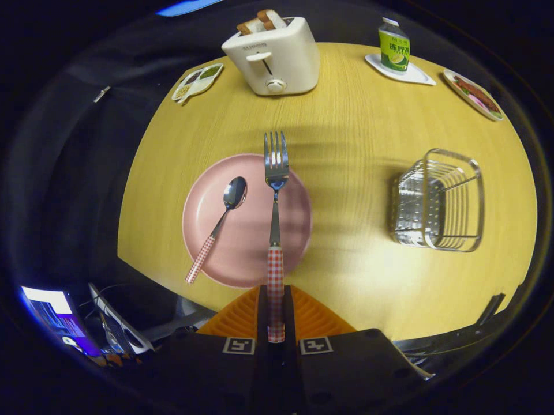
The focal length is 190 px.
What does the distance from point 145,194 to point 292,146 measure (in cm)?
36.4

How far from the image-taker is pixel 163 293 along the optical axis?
861 mm

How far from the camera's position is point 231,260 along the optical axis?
0.873 feet

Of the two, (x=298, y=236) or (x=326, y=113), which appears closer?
(x=298, y=236)

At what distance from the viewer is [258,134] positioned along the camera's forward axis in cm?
30.5

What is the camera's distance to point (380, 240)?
21.3 centimetres

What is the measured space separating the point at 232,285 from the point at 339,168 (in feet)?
0.80

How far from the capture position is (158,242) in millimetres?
334

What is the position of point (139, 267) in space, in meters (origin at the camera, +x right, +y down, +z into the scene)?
(-0.334, 0.163, 0.349)

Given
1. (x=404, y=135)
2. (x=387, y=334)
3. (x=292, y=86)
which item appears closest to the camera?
(x=387, y=334)

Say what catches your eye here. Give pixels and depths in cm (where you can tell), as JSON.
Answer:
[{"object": "pink plate", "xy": [247, 253], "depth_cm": 26.1}, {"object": "steel fork", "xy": [276, 230]}]

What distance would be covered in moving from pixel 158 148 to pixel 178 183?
0.17 m

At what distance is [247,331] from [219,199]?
9.69 inches

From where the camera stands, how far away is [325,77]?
290mm

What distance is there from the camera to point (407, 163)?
0.722 ft

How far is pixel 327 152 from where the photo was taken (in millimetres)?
261

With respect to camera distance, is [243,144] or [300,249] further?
[243,144]

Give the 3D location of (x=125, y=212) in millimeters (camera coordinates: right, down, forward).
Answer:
(-422, 10, 404)
